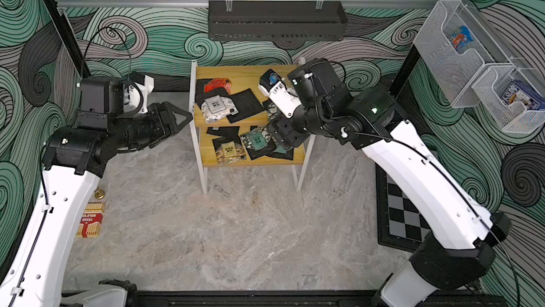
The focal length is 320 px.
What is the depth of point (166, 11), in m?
1.030
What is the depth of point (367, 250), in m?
0.855
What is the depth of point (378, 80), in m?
1.250
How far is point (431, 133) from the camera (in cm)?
105.6
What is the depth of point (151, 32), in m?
1.079
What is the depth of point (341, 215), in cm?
91.8
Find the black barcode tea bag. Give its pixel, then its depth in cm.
(227, 136), 90.1 cm
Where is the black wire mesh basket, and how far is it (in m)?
(233, 20), 0.971 m
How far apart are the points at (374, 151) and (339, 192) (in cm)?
56.9
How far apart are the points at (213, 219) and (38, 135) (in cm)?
57.3
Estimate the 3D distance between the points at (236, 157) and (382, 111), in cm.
46.8
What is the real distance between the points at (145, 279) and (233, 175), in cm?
38.1
